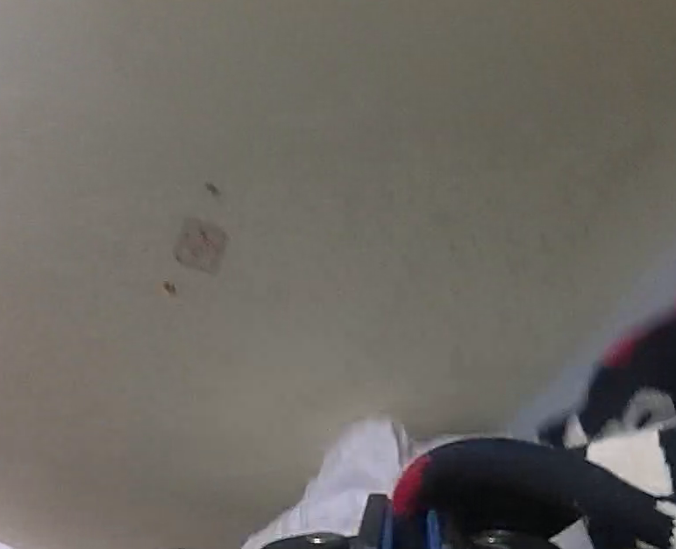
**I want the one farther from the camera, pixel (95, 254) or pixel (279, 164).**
Pixel (95, 254)

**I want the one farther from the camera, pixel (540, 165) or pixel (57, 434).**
Pixel (57, 434)

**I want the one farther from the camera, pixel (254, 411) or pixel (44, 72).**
Pixel (254, 411)

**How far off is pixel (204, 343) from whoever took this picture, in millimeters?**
306 mm

